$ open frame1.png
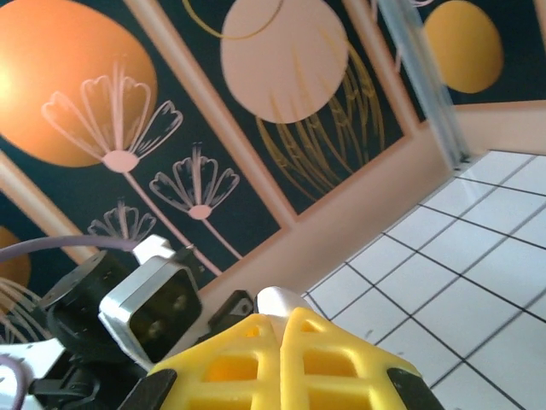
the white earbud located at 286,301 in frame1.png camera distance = 9 centimetres.
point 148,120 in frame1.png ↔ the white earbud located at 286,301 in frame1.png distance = 58 centimetres.
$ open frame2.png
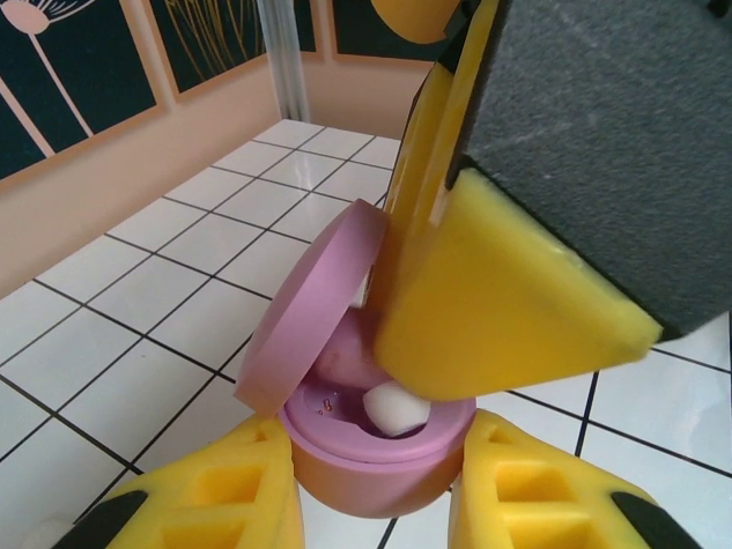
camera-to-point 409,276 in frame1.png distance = 57 centimetres.
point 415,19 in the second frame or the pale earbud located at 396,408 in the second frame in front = The pale earbud located at 396,408 in the second frame.
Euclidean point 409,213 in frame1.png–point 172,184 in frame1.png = 48 centimetres.
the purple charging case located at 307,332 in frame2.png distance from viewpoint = 7 centimetres.
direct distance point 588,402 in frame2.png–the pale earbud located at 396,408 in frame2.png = 35 centimetres.
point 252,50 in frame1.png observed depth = 62 centimetres.
